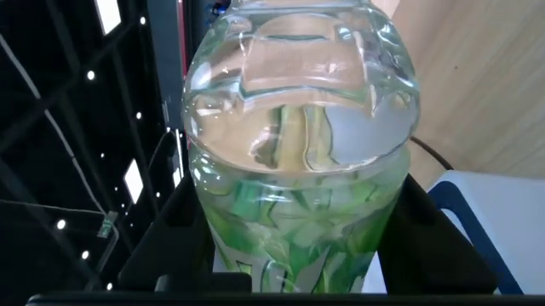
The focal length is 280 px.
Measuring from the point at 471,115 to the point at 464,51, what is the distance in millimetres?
70

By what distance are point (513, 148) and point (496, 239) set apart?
116 mm

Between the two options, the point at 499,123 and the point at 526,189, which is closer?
the point at 526,189

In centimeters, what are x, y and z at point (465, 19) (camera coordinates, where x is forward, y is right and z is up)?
(28.1, 20.0, 13.7)

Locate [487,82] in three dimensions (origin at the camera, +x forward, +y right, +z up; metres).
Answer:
(0.242, 0.192, 0.063)

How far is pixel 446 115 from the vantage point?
0.29 metres

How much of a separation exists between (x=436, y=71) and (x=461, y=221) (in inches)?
8.69

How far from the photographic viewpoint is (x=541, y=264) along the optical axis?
0.12 metres

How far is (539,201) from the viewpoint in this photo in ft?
0.47

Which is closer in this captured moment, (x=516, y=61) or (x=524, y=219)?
(x=524, y=219)

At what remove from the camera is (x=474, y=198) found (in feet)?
0.49

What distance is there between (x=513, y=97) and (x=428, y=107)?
104 mm

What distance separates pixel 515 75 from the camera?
21.7 cm

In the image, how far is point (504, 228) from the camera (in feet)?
0.44

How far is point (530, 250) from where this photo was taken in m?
0.12

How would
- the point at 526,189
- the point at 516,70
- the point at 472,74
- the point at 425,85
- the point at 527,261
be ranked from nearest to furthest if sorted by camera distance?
the point at 527,261 < the point at 526,189 < the point at 516,70 < the point at 472,74 < the point at 425,85

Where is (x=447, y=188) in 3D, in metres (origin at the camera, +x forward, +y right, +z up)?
(0.167, 0.108, -0.021)

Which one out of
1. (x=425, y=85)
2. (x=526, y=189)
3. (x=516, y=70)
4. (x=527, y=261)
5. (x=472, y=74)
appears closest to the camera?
(x=527, y=261)

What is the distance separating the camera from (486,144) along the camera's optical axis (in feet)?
0.77

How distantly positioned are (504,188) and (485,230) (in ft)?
0.09

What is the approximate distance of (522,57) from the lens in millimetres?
213

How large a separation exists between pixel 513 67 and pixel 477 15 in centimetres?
7.8

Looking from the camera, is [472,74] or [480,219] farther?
[472,74]
